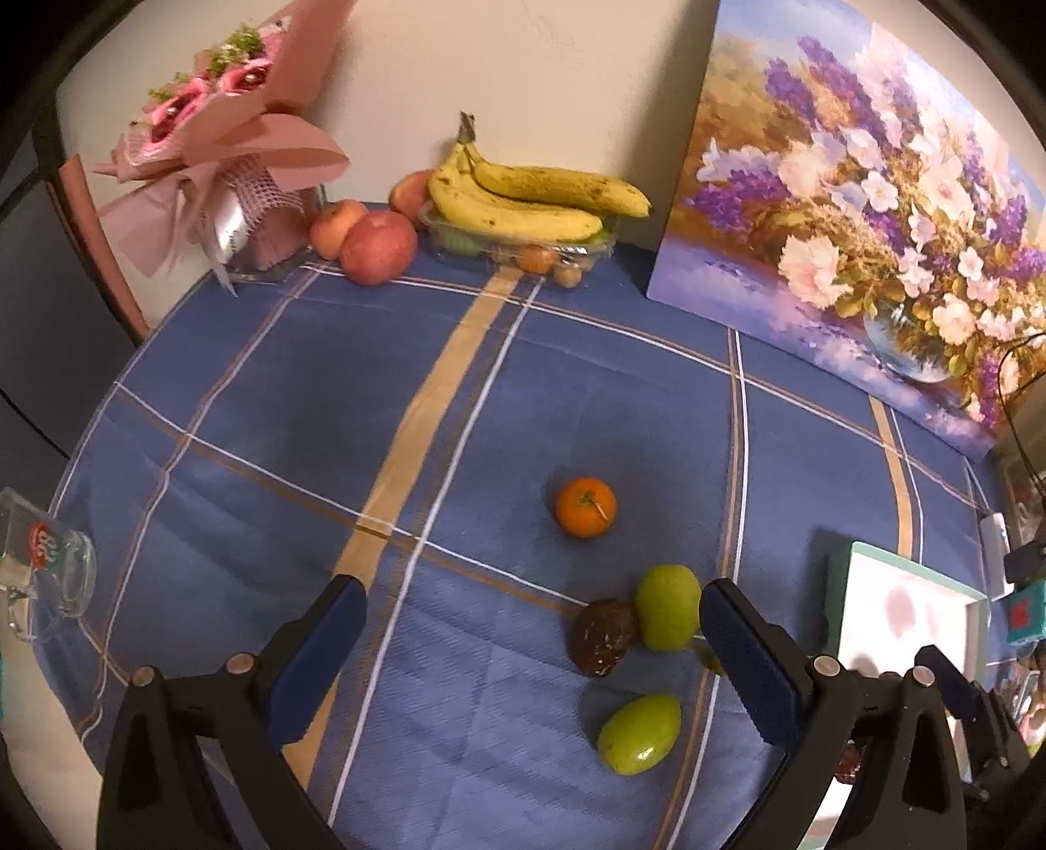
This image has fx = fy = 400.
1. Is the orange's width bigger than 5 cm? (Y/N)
N
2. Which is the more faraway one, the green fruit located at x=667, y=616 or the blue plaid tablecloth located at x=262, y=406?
The blue plaid tablecloth
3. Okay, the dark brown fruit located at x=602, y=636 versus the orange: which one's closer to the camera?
The dark brown fruit
